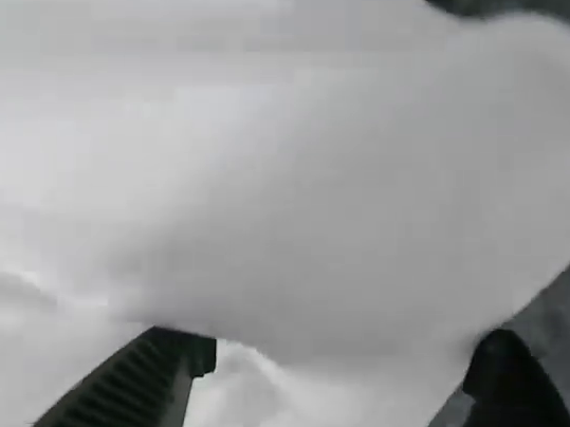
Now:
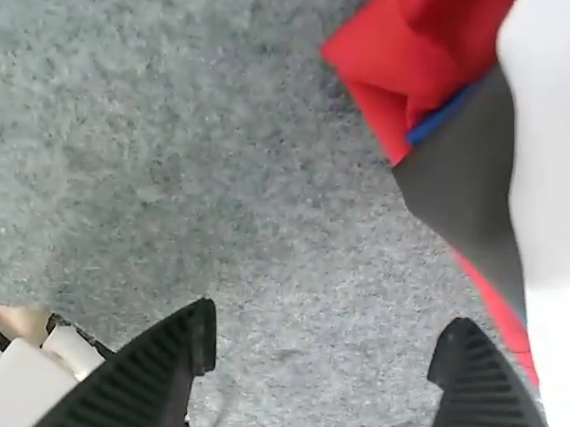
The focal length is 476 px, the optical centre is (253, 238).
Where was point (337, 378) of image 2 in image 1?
out of view
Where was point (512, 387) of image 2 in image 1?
on the gripper
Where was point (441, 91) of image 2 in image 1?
out of view
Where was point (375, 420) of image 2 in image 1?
out of view
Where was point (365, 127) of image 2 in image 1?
out of view
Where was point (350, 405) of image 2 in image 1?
out of view
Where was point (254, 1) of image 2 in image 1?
out of view
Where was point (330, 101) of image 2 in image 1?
out of view
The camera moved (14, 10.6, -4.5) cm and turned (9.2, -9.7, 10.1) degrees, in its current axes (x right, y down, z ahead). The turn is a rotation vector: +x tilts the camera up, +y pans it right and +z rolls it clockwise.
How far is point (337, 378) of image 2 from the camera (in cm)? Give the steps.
In image 1: out of view, so can't triangulate
Depth ≈ 23.8 cm
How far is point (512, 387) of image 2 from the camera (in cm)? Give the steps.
In image 1: it moves with the camera, so can't triangulate
Depth ≈ 9.4 cm
